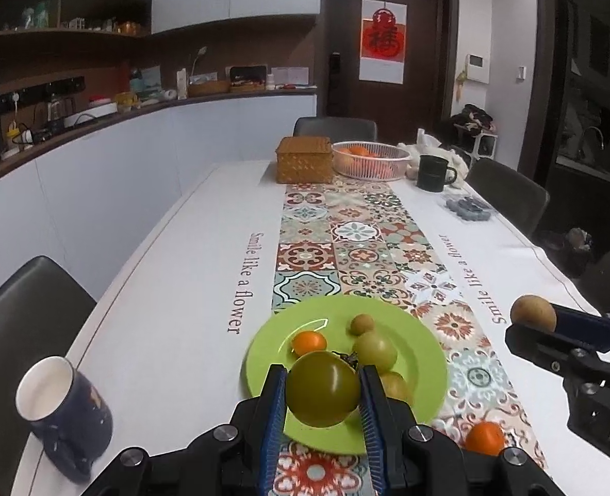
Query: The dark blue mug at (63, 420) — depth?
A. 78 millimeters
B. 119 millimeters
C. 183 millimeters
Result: C.
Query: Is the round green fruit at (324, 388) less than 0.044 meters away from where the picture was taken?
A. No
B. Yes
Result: A.
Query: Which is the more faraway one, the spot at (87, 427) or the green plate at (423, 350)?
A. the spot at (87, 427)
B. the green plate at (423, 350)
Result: B.
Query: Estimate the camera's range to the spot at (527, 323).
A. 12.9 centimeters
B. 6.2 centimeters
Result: A.
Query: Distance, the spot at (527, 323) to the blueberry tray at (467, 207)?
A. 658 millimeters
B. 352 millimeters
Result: A.
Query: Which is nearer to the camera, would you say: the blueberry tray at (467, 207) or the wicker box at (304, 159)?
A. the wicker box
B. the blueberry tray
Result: B.
